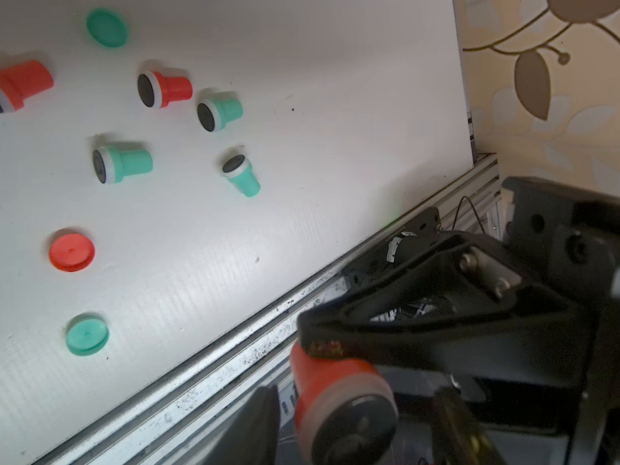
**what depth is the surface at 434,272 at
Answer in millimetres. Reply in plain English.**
The surface at 434,272 sits 138 mm from the camera.

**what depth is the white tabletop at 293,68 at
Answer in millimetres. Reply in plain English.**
The white tabletop at 293,68 sits 354 mm from the camera.

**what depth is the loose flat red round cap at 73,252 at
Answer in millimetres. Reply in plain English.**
The loose flat red round cap at 73,252 sits 279 mm from the camera.

